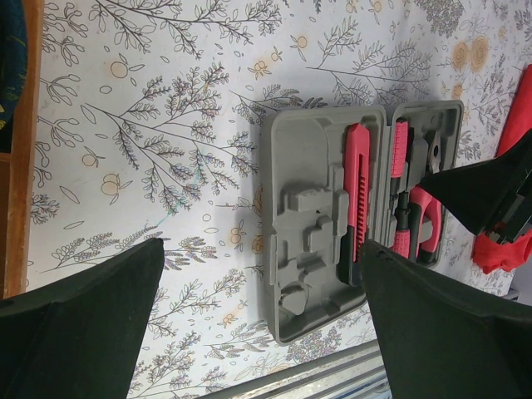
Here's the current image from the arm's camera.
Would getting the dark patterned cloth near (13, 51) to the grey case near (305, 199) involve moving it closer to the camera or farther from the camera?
Farther.
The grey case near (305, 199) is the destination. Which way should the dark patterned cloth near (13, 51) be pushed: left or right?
Right.
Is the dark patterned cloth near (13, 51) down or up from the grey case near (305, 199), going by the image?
Up.
